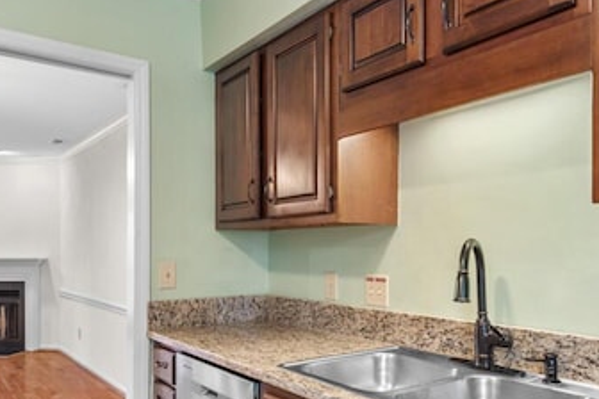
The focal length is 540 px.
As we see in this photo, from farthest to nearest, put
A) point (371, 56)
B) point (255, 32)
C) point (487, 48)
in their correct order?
point (255, 32), point (371, 56), point (487, 48)

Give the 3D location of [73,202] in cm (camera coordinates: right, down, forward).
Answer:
(-257, 5, 631)

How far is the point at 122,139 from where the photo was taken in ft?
16.3

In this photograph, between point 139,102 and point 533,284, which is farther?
point 139,102

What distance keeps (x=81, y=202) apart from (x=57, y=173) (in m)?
1.14

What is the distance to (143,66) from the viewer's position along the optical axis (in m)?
2.49

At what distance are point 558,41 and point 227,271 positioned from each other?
1824mm

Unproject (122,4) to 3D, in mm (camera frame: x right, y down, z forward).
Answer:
(-766, -837, 2476)

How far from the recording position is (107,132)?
537 centimetres

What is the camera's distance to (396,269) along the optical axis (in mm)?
2008

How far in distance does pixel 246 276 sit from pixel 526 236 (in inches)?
58.4

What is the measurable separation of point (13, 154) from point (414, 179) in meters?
6.21

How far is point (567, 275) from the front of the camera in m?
1.46

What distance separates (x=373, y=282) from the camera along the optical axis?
6.89 feet

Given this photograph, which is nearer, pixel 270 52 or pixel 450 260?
pixel 450 260

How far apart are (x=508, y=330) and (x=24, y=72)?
3.38 metres

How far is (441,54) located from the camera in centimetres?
152

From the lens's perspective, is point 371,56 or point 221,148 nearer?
point 371,56

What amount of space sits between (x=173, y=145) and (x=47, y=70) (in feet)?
5.12

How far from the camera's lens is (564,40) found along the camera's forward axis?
123 cm

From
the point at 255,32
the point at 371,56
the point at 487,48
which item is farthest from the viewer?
the point at 255,32

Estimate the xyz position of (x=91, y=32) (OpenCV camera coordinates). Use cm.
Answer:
(-87, -69, 239)

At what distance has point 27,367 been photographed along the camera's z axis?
5665 mm
